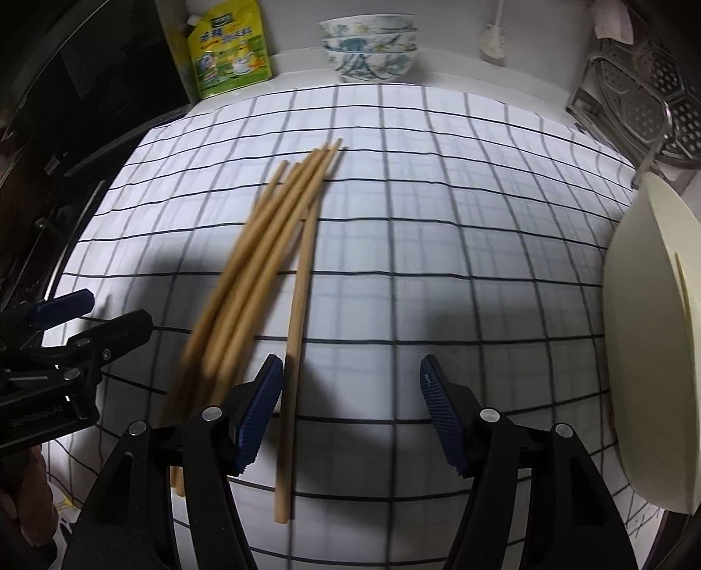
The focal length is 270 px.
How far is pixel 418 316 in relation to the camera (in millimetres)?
137

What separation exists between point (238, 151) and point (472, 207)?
0.679ft

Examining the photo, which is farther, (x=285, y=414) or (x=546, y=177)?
(x=546, y=177)

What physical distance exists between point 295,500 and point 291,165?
223 mm

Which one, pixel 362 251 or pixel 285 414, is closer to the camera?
pixel 285 414

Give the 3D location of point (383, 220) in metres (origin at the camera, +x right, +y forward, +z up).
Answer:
(0.020, 0.164, 0.049)

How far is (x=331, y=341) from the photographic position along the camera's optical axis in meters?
0.133

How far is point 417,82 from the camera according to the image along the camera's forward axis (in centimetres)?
27.5

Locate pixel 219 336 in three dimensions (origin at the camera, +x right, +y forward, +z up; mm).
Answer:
(-71, 131, -20)

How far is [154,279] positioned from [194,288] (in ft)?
0.139

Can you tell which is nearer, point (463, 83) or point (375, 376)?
point (375, 376)

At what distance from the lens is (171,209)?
18.2 centimetres

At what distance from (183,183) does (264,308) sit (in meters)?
0.163

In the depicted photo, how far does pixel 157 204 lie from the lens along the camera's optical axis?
0.188 m

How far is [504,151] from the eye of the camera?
0.661 ft

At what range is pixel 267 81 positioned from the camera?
302 millimetres

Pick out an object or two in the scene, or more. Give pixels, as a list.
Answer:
- cream tray (653, 350)

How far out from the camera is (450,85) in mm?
279
